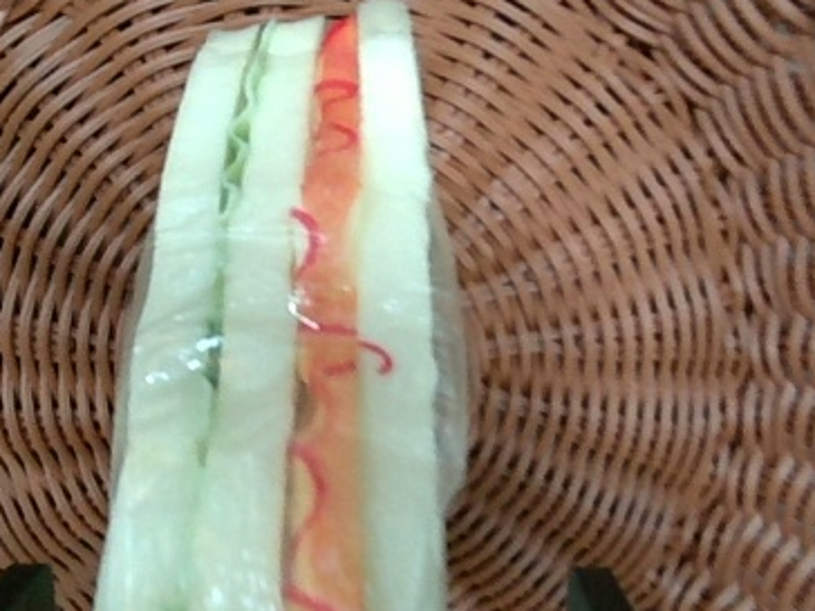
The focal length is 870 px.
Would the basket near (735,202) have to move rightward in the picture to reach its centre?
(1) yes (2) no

(2) no

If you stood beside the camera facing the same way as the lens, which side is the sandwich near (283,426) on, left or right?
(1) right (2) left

(2) left

